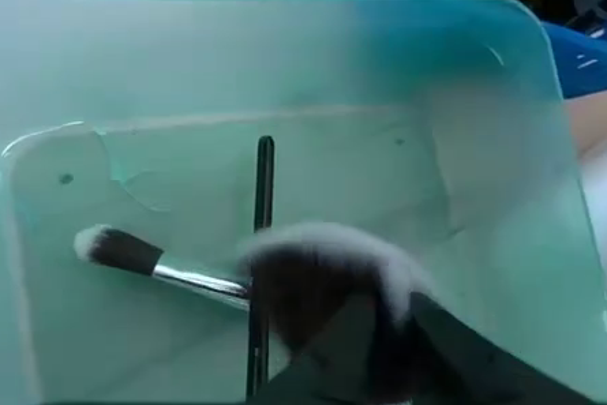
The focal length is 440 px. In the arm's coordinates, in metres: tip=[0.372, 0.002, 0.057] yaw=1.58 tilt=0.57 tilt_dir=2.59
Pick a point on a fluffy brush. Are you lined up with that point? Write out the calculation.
Fluffy brush: at (318, 280)
Going straight down, the gripper lands at: (317, 301)
Error right in the image ≈ -0.012 m
Error up in the image ≈ 0.008 m
Image right, in the arm's axes = (cos(yaw), sin(yaw)) = (cos(1.58), sin(1.58)) = (-0.009, 1.000)
Image up, in the arm's axes = (-sin(yaw), cos(yaw)) = (-1.000, -0.009)
Move = error right * image right + error up * image up = -0.012 * (-0.009, 1.000) + 0.008 * (-1.000, -0.009) = (-0.008, -0.012) m
Target = tip + move = (0.372, 0.002) + (-0.008, -0.012) = (0.364, -0.010) m
Length of the move = sqrt((-0.008)^2 + (-0.012)^2) = 0.014 m
Lined up (within 0.02 m)? 0.014 < 0.02, so yes
